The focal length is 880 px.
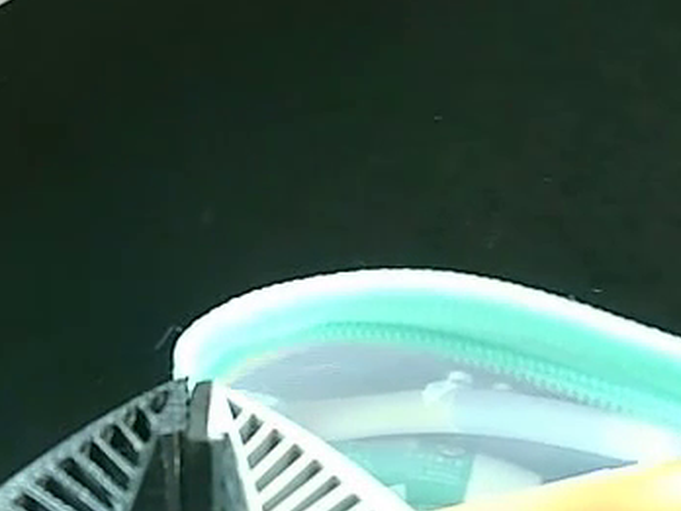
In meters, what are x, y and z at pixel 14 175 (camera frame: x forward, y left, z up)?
(0.326, 0.123, 0.030)

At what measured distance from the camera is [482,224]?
303 millimetres

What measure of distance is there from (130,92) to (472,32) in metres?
0.125

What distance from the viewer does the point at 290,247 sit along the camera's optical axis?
0.309 metres

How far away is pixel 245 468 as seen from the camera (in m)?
0.113

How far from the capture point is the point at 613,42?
30.5 centimetres

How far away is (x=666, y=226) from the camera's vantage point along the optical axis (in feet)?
0.973

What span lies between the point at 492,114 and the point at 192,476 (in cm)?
21.0

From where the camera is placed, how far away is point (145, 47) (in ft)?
1.067

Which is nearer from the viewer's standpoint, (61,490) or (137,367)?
(61,490)

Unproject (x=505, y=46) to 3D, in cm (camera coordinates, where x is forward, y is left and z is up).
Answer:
(30.9, -5.6, 7.1)

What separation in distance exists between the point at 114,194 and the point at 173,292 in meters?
0.043

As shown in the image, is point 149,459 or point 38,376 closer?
point 149,459

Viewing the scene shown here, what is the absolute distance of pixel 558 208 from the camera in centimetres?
30.1

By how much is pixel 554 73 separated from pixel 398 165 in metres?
0.060

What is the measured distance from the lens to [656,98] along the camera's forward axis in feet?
0.990
